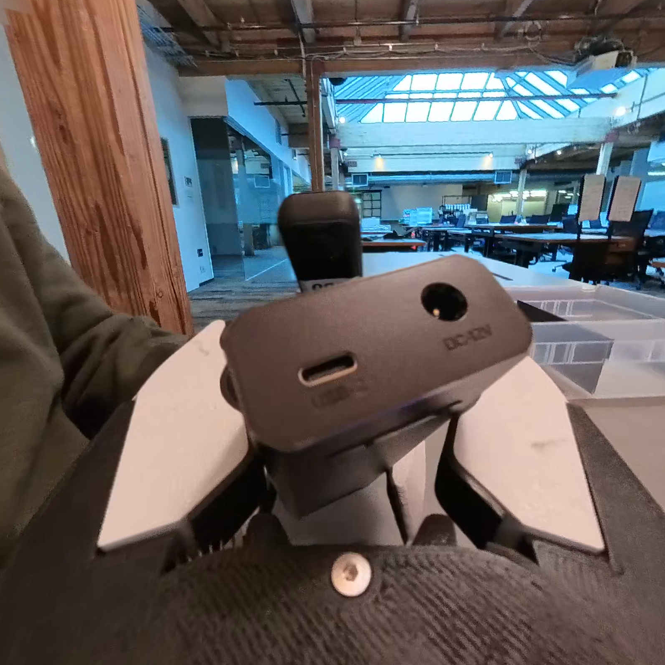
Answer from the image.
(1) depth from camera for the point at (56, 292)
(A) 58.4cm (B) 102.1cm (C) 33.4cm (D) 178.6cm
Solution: C
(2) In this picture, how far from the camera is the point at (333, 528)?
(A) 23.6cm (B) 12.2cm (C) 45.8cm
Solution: A
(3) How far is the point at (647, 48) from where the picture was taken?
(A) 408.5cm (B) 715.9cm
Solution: A
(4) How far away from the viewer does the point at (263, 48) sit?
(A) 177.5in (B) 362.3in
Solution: A
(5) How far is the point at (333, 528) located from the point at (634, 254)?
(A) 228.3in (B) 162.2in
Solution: B
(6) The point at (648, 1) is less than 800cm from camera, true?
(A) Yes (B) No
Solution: A
